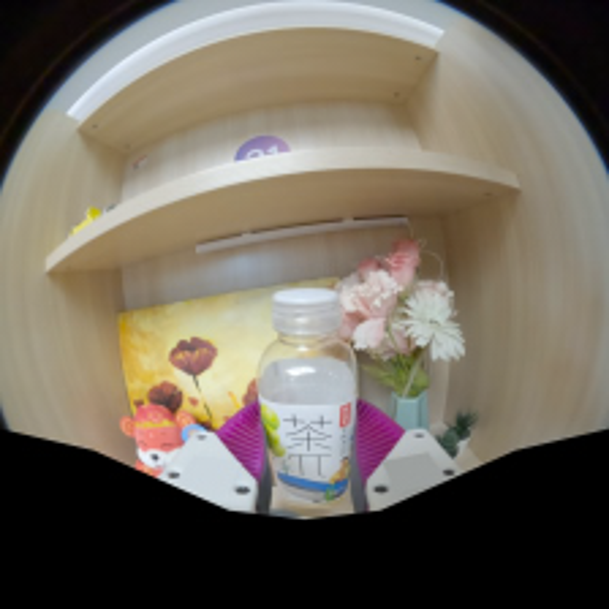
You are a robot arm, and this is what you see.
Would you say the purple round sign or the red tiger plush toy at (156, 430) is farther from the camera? The purple round sign
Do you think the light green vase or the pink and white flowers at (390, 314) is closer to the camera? The pink and white flowers
